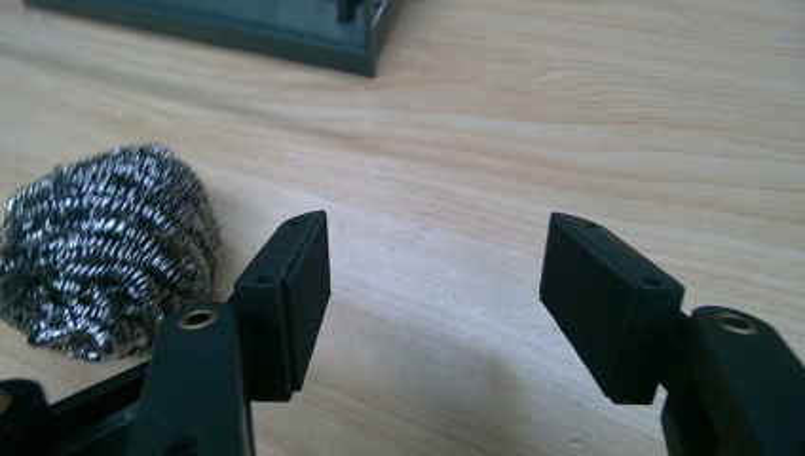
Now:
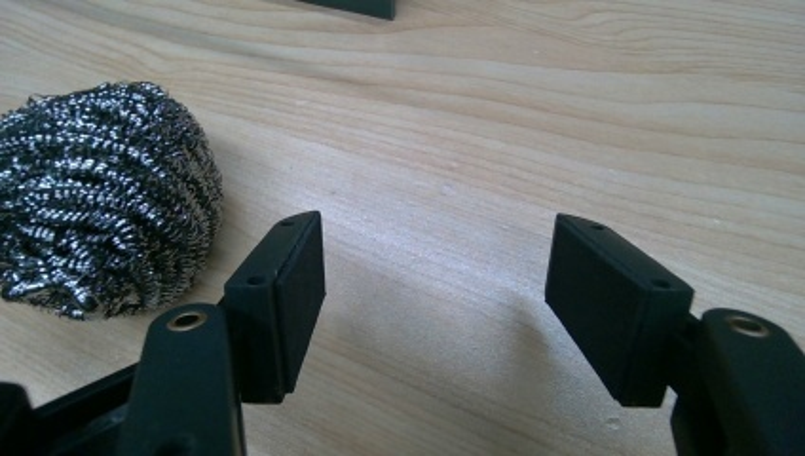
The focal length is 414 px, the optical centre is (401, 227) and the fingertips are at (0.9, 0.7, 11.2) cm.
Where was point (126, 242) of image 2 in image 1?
[140, 291]
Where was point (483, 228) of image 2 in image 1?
[457, 268]
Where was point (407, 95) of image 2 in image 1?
[388, 147]
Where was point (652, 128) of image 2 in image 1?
[605, 173]
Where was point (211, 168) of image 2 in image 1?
[212, 219]
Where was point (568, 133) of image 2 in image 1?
[532, 180]
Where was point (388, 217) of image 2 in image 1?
[371, 259]
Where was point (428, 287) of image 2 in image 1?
[408, 323]
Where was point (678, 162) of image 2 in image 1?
[629, 204]
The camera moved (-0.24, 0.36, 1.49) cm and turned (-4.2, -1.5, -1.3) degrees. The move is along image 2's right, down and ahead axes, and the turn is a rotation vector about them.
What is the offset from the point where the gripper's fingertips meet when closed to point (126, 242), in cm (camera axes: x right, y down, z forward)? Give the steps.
In image 1: (140, 291)
Lens distortion: small
Corrected for the turn = (140, 291) rotated by (4.2, 1.5, 1.3) degrees = (156, 254)
Parallax in x = 156 − 126 = 30 px
Pixels from centre = 156 − 401 = -245 px
Depth = (focal length × move right − pixels from centre × move ahead) / parallax = (414 × (-0.24) − (-245) × 1.49) / 30 = (-99.36 − (-365.05)) / 30 = 265.69 / 30 = 8.9 cm
Right of the camera = (x − centre x) × depth / focal length = (126 − 401) × 8.9 / 414 = -5.9 cm
Down from the camera = (y − centre y) × depth / focal length = (242 − 227) × 8.9 / 414 = 0.3 cm
Offset = (right, down, depth) − fingertips = (-5.9, 0.3, 8.9) − (0.9, 0.7, 11.2) = (-6.8, -0.4, -2.3) cm
Between the fingers? no
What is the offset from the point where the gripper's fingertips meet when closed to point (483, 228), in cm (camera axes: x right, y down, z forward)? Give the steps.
In image 1: (457, 268)
Lens distortion: small
Corrected for the turn = (457, 268) rotated by (4.2, 1.5, 1.3) degrees = (467, 239)
Parallax in x = 467 − 483 = -16 px
Pixels from centre = 467 − 401 = 66 px
Depth = (focal length × move right − pixels from centre × move ahead) / parallax = (414 × (-0.24) − 66 × 1.49) / (-16) = (-99.36 − 98.34) / (-16) = -197.7 / (-16) = 12.4 cm
Right of the camera = (x − centre x) × depth / focal length = (483 − 401) × 12.4 / 414 = 2.5 cm
Down from the camera = (y − centre y) × depth / focal length = (228 − 227) × 12.4 / 414 = 0.0 cm
Offset = (right, down, depth) − fingertips = (2.5, 0.0, 12.4) − (0.9, 0.7, 11.2) = (1.6, -0.7, 1.2) cm
Between the fingers? maybe
